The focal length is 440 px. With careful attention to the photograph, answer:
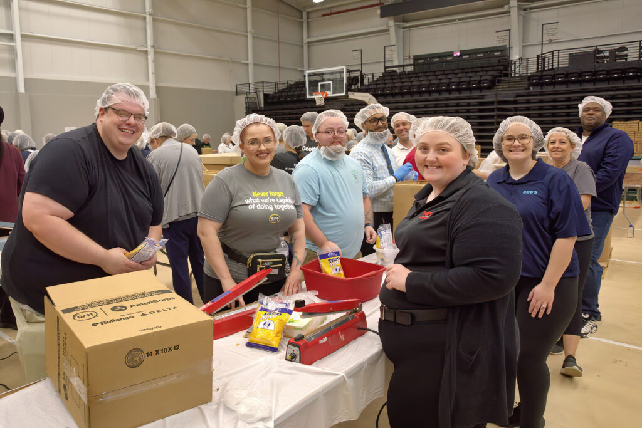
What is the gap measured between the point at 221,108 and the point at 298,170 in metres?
15.4

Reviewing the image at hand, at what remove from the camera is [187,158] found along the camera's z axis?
3.57 meters

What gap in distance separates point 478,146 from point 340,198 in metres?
8.49

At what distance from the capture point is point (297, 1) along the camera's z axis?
18.0 meters

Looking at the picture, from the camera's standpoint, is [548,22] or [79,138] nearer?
[79,138]

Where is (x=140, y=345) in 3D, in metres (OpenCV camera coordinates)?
(-0.42, 0.30, 1.01)

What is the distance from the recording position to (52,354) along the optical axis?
1.21 m

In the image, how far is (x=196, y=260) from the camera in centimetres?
367

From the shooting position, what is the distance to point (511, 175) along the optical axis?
204 cm

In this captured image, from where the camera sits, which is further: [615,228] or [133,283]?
[615,228]

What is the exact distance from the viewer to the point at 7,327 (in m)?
3.54

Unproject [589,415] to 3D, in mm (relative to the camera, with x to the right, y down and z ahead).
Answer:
(1472, 1105, 2393)

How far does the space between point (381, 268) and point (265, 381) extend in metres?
0.82

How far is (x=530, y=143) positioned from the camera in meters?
1.96

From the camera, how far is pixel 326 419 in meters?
1.31

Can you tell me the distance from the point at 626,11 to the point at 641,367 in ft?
43.7

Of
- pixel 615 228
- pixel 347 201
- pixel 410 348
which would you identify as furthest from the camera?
pixel 615 228

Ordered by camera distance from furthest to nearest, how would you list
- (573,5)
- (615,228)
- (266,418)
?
(573,5) → (615,228) → (266,418)

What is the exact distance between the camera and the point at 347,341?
1535 millimetres

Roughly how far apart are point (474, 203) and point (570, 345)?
6.91 feet

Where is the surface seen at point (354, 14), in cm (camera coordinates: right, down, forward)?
(133, -793, 1728)

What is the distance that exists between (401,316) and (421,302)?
0.29 feet

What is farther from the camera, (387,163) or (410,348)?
(387,163)
